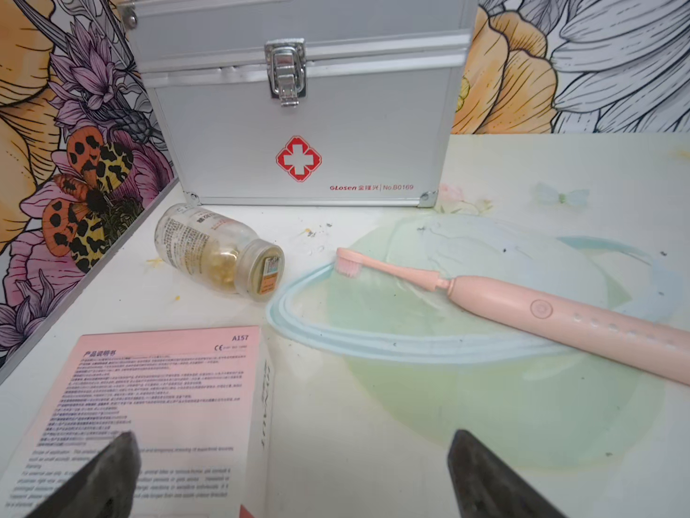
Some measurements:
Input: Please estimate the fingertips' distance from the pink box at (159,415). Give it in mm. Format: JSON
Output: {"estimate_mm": 70}
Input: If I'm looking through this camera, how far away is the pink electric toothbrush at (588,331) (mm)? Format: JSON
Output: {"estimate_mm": 170}
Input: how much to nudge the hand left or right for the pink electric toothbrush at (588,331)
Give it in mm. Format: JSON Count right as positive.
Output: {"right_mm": 157}
